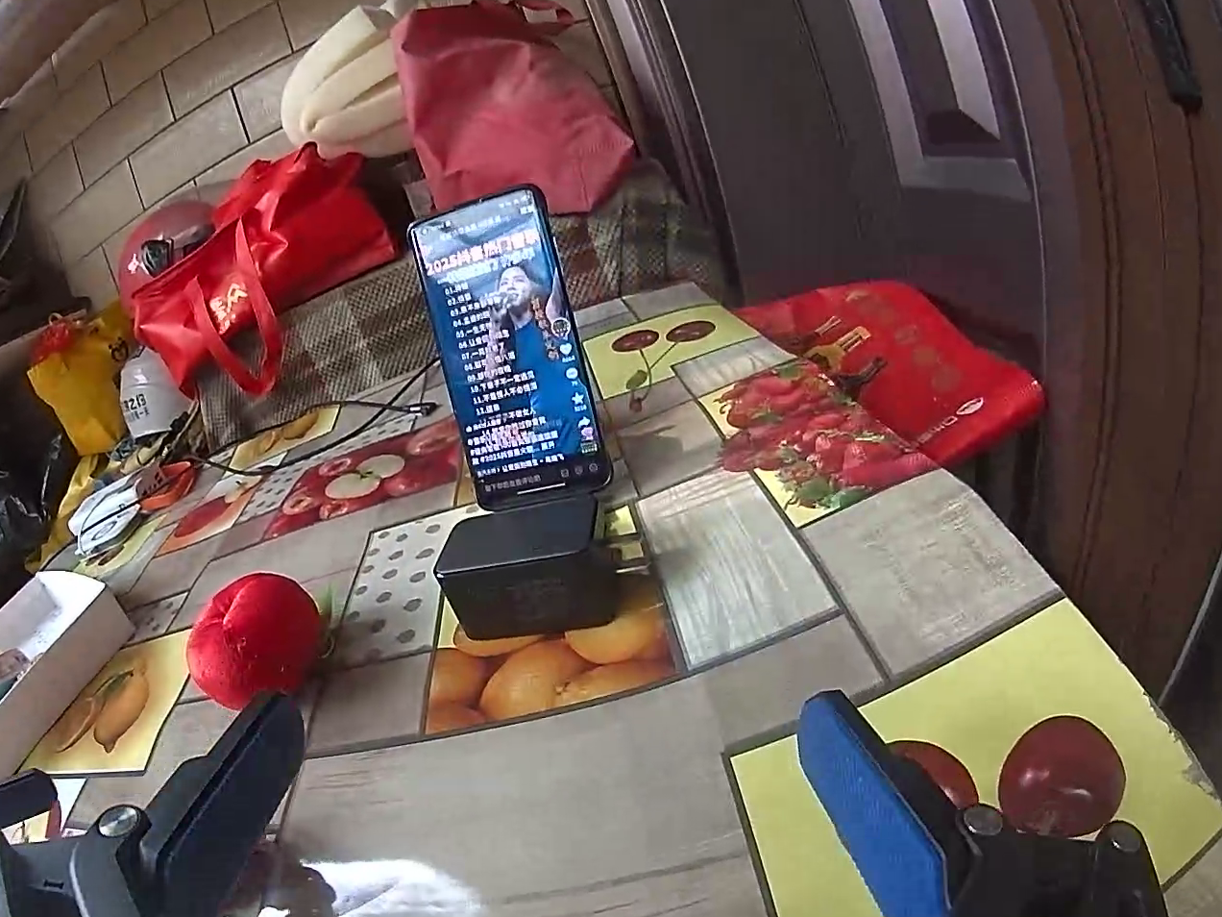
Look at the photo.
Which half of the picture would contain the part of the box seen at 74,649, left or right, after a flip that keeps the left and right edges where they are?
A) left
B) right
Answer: A) left
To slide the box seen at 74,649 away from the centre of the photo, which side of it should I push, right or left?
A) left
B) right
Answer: B) right
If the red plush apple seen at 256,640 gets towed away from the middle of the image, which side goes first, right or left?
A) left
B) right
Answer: A) left
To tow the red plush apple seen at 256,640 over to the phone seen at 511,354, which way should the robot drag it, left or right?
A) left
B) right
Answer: B) right
